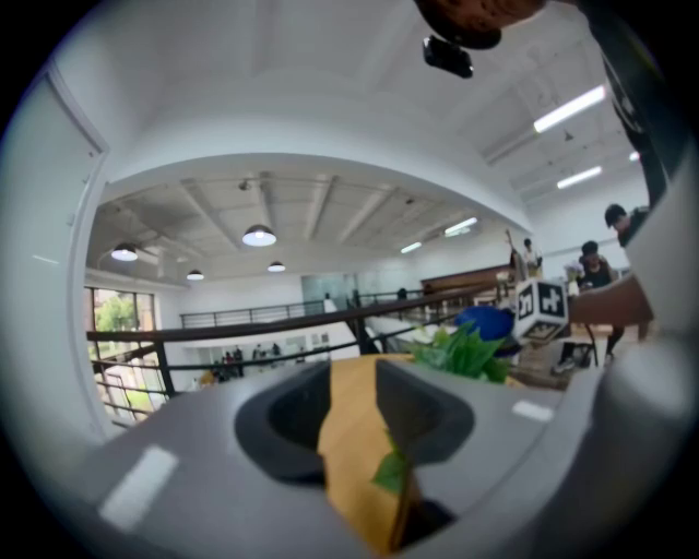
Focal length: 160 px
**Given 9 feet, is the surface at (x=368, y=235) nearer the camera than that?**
No.

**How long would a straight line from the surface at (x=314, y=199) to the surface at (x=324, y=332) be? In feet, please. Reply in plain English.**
About 17.9 feet apart.

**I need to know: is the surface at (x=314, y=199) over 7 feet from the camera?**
Yes.

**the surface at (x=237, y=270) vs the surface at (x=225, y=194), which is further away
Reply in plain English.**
The surface at (x=237, y=270) is the more distant one.

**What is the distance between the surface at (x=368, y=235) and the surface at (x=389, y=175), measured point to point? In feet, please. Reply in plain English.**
Around 17.6 feet, point to point.

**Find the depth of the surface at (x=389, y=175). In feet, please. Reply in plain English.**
It's roughly 4.5 feet from the lens.

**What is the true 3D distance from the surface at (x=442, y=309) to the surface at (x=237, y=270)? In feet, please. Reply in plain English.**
My estimate is 24.1 feet.

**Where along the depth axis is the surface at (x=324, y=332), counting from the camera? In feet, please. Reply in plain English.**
23.4 feet.

